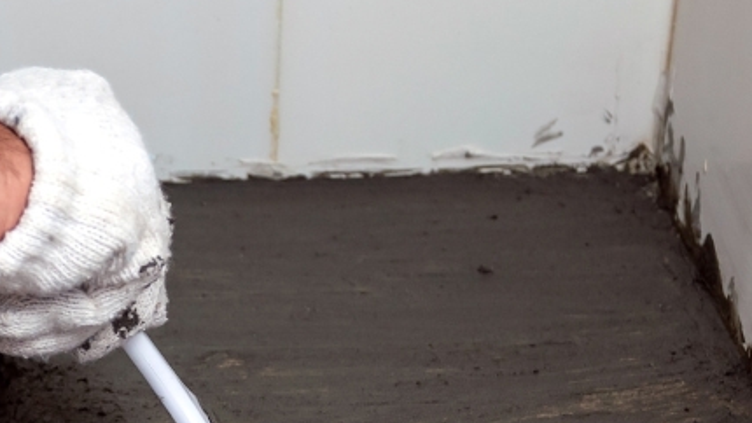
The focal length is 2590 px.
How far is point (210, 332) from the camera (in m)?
1.103
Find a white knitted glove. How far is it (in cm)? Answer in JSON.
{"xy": [63, 222], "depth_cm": 87.9}
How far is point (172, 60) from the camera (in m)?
1.191
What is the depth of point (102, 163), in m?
0.888
